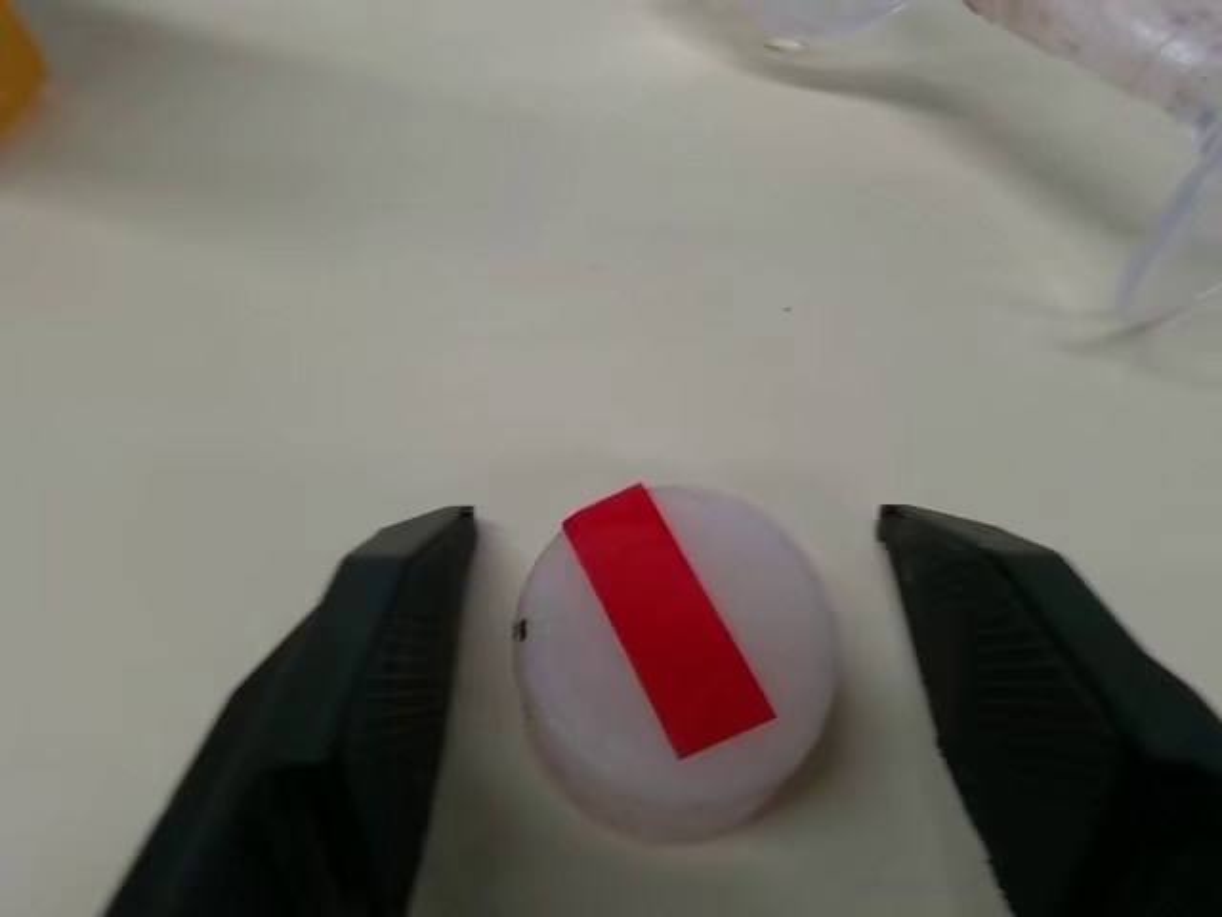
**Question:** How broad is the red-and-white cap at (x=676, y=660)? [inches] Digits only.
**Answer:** 1.6

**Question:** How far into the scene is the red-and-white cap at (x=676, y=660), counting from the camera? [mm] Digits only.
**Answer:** 82

